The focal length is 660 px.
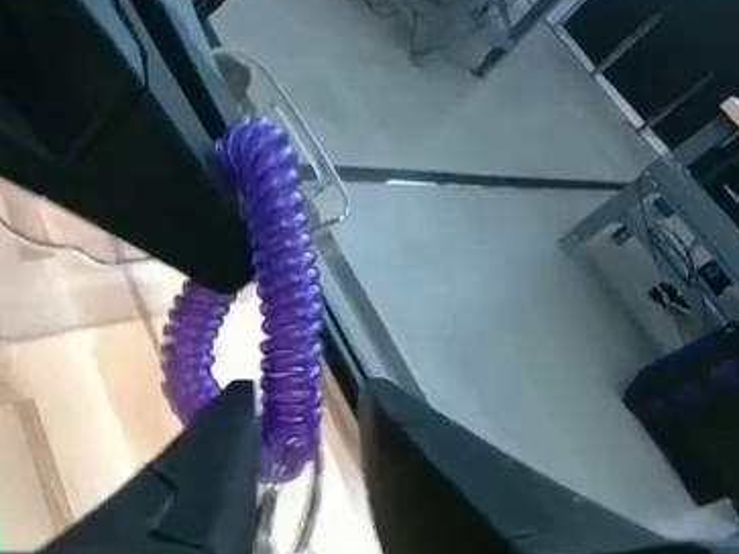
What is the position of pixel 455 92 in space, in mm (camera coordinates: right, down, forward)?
(422, -952, 3579)

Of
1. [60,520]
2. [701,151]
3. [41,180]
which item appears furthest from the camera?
[701,151]

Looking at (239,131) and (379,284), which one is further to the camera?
(379,284)

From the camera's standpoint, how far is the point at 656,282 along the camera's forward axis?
134.28 inches

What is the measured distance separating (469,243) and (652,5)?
2.914 metres

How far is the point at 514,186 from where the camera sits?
3.299 meters

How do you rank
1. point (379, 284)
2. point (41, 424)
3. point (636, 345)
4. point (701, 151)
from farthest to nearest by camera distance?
point (636, 345) → point (701, 151) → point (379, 284) → point (41, 424)

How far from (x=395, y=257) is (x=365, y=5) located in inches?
72.61

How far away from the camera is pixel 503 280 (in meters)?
2.695

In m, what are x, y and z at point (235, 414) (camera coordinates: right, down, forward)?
(-0.018, 0.018, 0.086)

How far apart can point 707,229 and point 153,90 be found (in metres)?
2.897

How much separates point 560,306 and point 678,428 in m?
0.616

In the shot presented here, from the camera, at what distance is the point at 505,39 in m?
3.811

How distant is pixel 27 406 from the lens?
34.5cm

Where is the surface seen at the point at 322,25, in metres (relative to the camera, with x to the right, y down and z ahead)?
(-0.229, -1.173, 3.134)

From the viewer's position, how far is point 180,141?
103 mm

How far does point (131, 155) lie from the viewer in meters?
0.104

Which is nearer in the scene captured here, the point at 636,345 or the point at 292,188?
the point at 292,188

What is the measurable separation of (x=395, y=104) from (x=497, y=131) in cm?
74.6

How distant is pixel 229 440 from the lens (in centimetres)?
7.8

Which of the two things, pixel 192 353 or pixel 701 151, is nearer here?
pixel 192 353

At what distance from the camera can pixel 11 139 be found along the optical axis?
10.3cm
